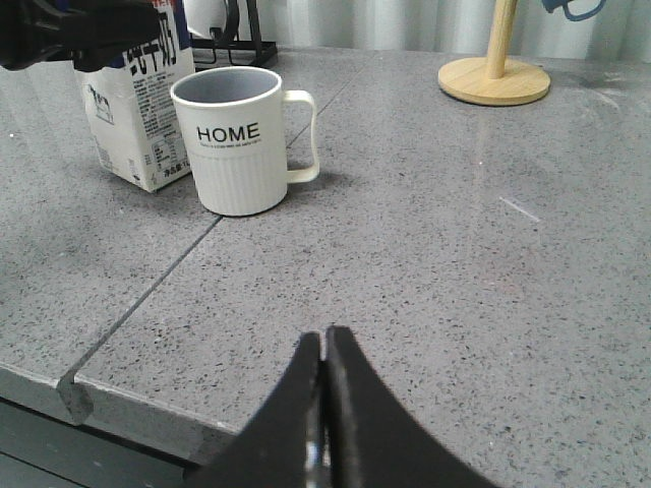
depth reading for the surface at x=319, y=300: 12.7 in.
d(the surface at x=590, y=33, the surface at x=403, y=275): 21.1 in.
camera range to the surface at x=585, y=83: 23.4 in.
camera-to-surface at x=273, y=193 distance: 15.9 in.
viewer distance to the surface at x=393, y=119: 21.3 in.
